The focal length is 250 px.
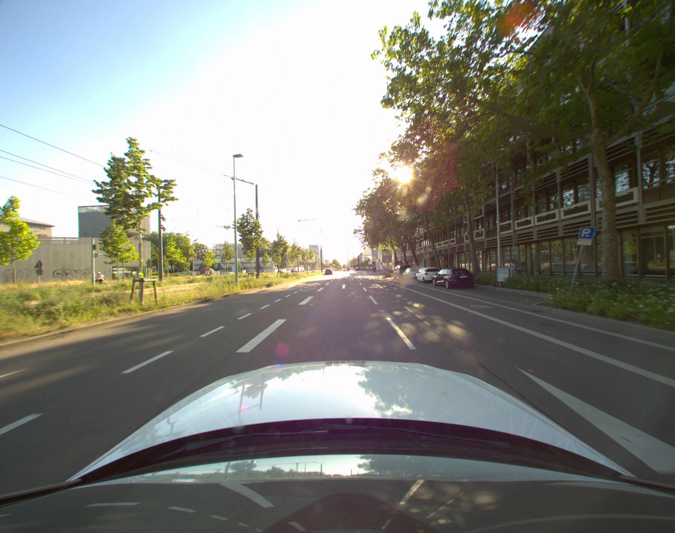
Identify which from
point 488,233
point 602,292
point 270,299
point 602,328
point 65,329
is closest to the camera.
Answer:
point 65,329

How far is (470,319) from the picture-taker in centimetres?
729

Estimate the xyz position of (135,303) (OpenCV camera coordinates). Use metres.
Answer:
(-7.15, 1.32, 8.73)

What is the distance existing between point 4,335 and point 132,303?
131 inches

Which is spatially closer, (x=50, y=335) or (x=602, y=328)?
(x=50, y=335)

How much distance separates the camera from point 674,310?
586 centimetres

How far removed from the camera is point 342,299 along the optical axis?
11.9 meters

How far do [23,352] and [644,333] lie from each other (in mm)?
12593

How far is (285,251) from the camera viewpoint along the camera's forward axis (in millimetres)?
29792

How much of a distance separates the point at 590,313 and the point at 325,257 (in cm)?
6900

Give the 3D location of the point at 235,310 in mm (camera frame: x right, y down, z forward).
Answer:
(-3758, 1592, 8879)

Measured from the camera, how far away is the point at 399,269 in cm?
3473

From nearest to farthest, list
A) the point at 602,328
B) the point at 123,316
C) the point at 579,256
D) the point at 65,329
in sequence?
the point at 65,329 → the point at 602,328 → the point at 123,316 → the point at 579,256

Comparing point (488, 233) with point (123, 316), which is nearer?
point (123, 316)

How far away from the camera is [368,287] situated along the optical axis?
18.6 m

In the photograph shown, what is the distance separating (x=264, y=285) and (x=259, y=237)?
3.88 meters

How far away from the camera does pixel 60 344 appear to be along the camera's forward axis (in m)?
4.97

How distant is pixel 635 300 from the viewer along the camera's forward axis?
268 inches

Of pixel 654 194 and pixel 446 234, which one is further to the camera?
pixel 446 234

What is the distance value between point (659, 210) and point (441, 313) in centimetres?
1546

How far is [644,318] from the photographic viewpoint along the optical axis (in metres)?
6.25

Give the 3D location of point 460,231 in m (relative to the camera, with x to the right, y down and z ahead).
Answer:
(17.46, -4.95, 37.43)

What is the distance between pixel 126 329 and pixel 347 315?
575 centimetres
